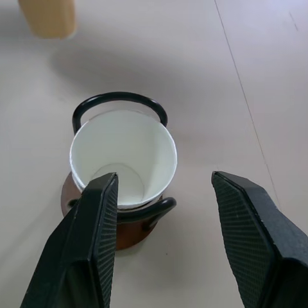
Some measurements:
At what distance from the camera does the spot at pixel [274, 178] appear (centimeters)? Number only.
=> 30.9
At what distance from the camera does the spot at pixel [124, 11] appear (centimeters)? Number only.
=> 37.9
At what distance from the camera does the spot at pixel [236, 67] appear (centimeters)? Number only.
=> 38.2
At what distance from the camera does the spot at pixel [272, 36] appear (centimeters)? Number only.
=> 43.6
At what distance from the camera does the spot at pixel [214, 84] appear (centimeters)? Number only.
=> 35.6
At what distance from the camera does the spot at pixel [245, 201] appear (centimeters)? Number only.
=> 7.5
